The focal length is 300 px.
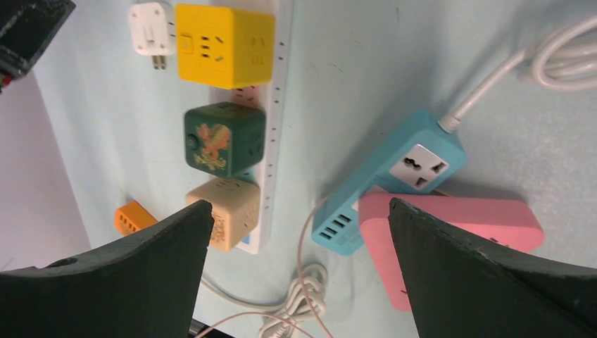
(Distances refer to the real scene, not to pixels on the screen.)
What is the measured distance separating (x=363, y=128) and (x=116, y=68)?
0.367m

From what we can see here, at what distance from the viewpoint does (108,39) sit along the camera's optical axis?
0.419 m

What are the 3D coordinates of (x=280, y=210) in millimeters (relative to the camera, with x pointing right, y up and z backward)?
(-25, -49, -371)

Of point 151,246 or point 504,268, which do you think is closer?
point 504,268

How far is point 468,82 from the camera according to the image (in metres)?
0.239

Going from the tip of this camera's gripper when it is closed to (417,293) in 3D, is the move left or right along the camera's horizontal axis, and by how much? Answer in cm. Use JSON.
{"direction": "right", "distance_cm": 4.4}

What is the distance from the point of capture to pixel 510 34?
21.8cm

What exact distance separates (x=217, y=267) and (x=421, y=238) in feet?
1.370

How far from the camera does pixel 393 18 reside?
0.249m

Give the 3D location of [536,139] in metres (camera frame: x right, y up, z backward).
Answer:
(0.181, 0.024, -0.230)

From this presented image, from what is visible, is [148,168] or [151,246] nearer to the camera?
[151,246]

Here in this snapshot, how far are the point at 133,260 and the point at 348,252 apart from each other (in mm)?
254

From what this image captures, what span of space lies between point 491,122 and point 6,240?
823 mm

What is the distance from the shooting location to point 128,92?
1.420ft

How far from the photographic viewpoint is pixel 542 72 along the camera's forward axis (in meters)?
0.181

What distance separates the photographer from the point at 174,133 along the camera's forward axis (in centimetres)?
41.6

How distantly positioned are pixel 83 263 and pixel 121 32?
432mm

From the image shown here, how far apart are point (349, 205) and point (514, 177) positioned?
0.137 metres

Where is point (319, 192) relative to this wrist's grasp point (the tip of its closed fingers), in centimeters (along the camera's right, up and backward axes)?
(2.2, -0.8, -18.8)

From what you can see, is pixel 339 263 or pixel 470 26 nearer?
pixel 470 26

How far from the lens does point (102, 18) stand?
1.345 ft

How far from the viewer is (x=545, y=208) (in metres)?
0.242

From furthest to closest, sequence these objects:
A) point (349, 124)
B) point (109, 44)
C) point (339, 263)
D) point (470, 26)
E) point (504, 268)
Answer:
point (109, 44), point (339, 263), point (349, 124), point (470, 26), point (504, 268)

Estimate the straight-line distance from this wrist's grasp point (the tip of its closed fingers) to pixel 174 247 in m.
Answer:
0.063

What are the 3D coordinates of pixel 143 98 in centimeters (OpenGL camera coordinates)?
(-22.0, 10.0, -42.1)

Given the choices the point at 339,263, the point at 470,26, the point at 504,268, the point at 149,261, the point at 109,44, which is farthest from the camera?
the point at 109,44

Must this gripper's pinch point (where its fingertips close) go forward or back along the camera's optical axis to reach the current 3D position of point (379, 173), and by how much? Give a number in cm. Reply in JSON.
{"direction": "forward", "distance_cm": 9.7}
